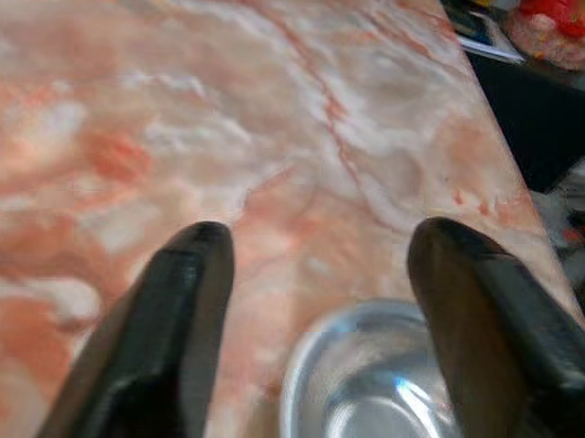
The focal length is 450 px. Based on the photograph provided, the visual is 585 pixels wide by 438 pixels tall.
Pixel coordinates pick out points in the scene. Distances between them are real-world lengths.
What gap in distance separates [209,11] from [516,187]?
34.0 centimetres

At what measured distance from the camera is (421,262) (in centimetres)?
10.1

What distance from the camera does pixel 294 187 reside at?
0.306 metres

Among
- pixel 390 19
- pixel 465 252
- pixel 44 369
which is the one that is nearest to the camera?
pixel 465 252

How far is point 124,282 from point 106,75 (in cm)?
18.3

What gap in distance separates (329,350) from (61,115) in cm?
22.7

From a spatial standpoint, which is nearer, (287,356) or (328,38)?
(287,356)

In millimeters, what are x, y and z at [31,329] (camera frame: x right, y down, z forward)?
(-116, 49, 198)

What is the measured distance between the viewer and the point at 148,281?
0.224 ft

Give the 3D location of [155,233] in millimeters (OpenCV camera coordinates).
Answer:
(-77, 8, 249)

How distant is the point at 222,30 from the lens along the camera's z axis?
0.428 meters

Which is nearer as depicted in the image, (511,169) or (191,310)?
(191,310)

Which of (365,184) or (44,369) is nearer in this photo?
(44,369)

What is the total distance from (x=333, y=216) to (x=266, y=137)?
8.3 cm

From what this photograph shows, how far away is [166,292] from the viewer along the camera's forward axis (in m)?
0.066

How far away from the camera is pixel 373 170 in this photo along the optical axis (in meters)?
0.347

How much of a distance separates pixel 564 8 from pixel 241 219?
1.273m

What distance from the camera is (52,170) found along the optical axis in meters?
0.257

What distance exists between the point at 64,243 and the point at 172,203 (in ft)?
0.206

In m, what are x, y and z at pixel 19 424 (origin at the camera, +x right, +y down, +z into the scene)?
(-0.106, 0.080, 0.174)

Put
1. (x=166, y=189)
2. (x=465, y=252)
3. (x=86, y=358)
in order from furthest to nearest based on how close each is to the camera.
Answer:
(x=166, y=189), (x=465, y=252), (x=86, y=358)

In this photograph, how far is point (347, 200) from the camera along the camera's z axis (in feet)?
1.031

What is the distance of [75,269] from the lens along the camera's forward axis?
0.727ft
